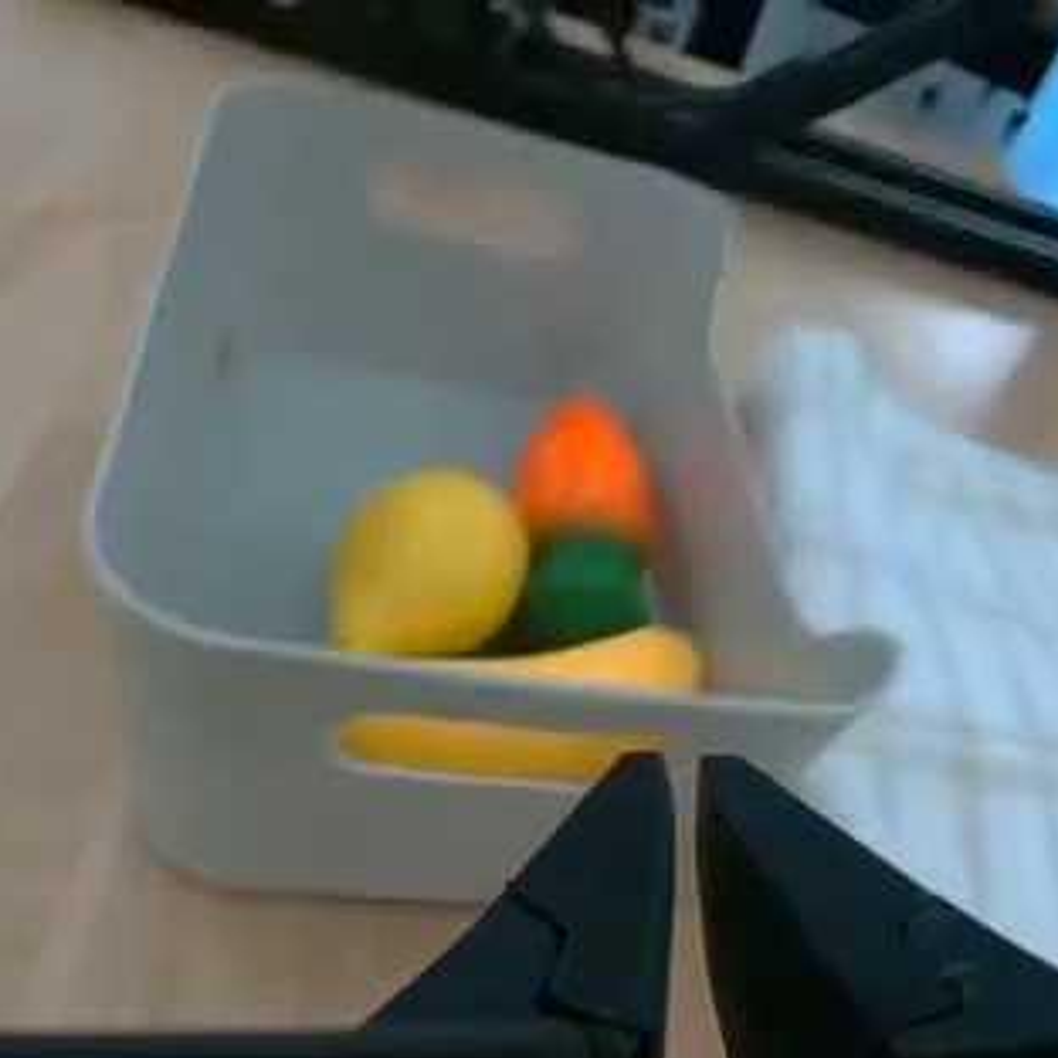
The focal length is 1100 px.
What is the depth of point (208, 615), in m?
0.257
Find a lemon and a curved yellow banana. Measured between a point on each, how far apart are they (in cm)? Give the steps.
Lemon: pixel (435, 540), depth ≈ 24.4 cm
Curved yellow banana: pixel (645, 659), depth ≈ 23.9 cm
Gap in the image plane ≈ 5.3 cm
Depth gap = 24.4 - 23.9 = 0.5 cm
Distance = √(gap in the image plane² + depth gap²) = √(5.3² + 0.5²) = 5.3 cm
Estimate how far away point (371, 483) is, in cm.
30.6
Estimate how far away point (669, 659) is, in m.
0.241
